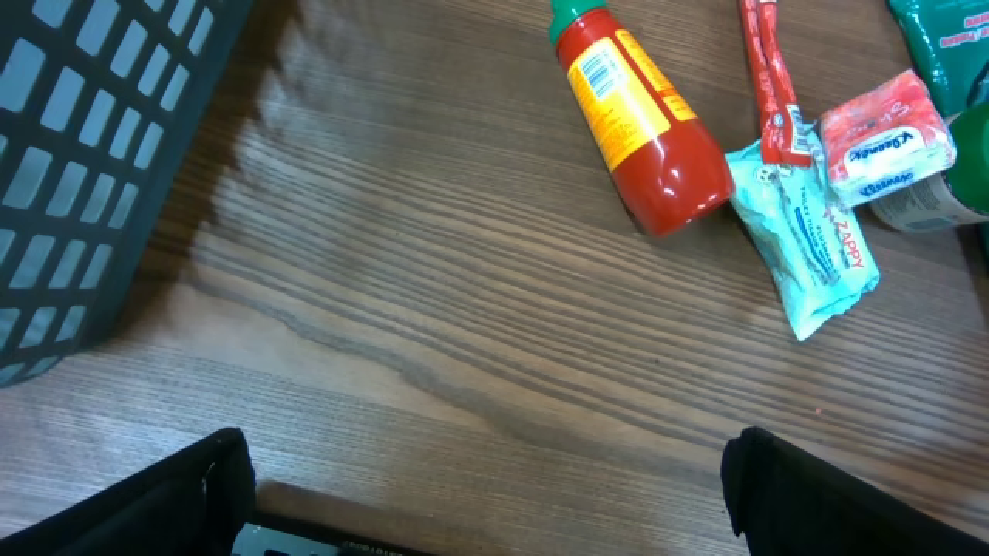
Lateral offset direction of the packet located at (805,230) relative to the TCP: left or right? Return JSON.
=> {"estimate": "right"}
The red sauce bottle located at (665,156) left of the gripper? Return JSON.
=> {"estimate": false}
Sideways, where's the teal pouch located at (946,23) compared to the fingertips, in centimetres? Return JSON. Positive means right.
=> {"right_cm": 30.9}
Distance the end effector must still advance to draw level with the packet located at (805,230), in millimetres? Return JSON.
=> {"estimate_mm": 223}
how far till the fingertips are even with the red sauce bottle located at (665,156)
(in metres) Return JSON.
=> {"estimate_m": 0.214}
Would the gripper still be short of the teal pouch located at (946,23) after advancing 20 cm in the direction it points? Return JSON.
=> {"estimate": true}
